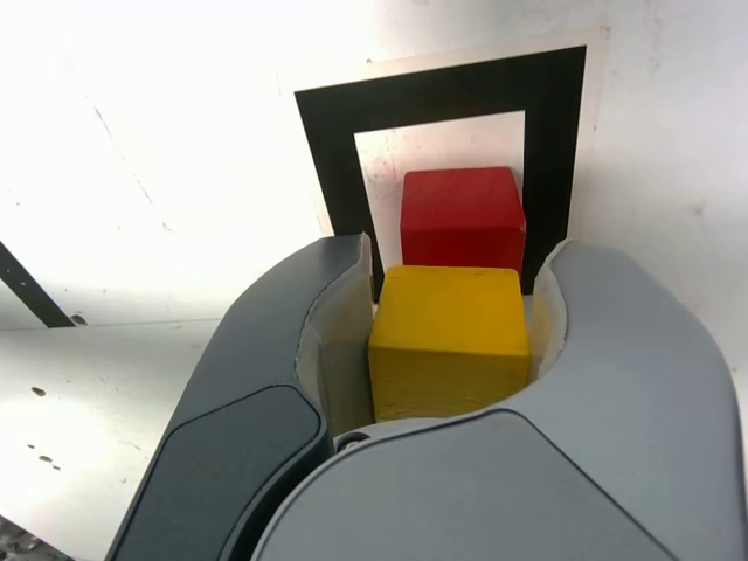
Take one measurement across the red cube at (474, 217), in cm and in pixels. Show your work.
True span ~ 4.1 cm
Edges: (401, 212), (525, 221)
Span in pixels = sqrt((525 - 401)**2 + (221 - 212)**2) = 124 px
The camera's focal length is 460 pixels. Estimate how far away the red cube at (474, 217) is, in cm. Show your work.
Distance from the camera = focal length * true span / span in pixels = 460 * 4.1 / 124 = 15.2 cm
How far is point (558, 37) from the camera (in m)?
0.142
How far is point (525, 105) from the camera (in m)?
0.157
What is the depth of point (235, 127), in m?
0.173
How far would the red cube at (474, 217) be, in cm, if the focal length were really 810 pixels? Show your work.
Distance from the camera = focal length * true span / span in pixels = 810 * 4.1 / 124 = 26.8 cm
